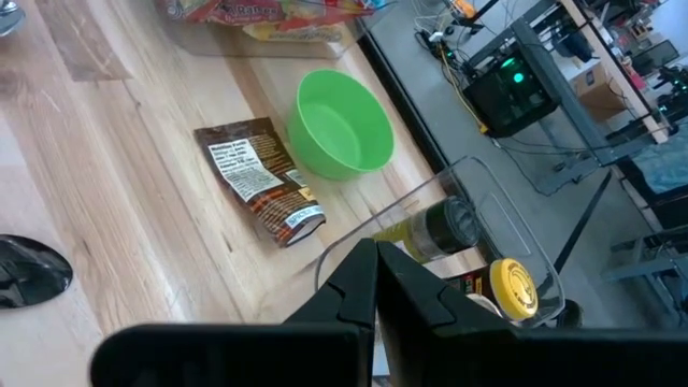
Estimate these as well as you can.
- How much farther from the camera is the surface at (660, 242) than the surface at (657, 108)?
- Approximately 61 centimetres
- Tell me if the surface at (159, 226) is beyond 20 centimetres from the camera. (yes/no)
- Yes
- how far the surface at (558, 173) from the surface at (388, 29)
- Approximately 191 centimetres
- What is the distance between the camera and the surface at (558, 173)?
- Approximately 303 centimetres
